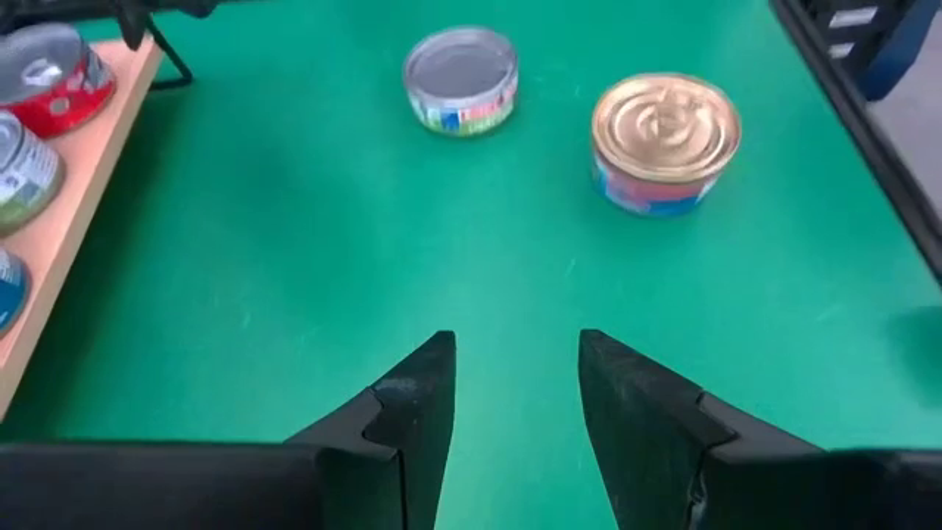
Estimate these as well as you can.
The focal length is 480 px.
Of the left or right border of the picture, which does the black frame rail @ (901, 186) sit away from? Left.
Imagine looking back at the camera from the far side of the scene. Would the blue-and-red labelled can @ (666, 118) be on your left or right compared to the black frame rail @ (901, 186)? Right.
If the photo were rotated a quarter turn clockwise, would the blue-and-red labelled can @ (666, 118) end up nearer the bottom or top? Bottom.
